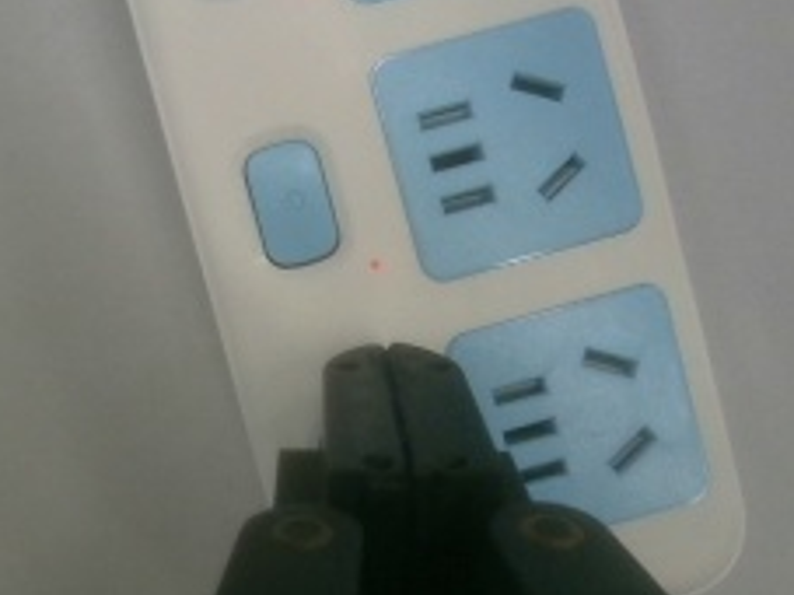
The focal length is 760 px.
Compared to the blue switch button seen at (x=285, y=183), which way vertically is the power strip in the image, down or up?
up
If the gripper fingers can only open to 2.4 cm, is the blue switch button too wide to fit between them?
no
